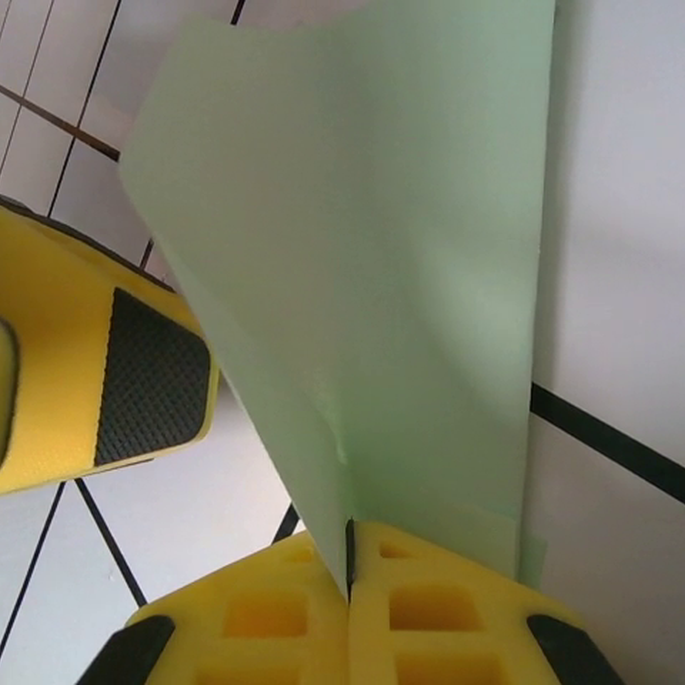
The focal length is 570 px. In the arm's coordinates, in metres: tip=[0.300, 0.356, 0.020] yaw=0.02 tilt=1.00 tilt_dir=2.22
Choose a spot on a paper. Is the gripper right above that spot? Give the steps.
Paper: at (366, 257)
Where the gripper would land: (384, 553)
Gap right in the image ≈ 0.001 m
Gap up in the image ≈ 0.055 m
Image right, in the arm's axes = (cos(yaw), sin(yaw)) = (cos(0.02), sin(0.02)) = (1.000, 0.020)
Image up, in the arm's axes = (-sin(yaw), cos(yaw)) = (-0.020, 1.000)
Move = gap right × image right + gap up × image up = 0.001 × (1.000, 0.020) + 0.055 × (-0.020, 1.000) = (0.000, 0.055) m
Target = tip + move = (0.300, 0.356) + (0.000, 0.055) = (0.300, 0.411) m
Distance to move = √(0.000² + 0.055²) = 0.055 m
Lined up (within 0.02 m)? 0.055 ≥ 0.02, so no
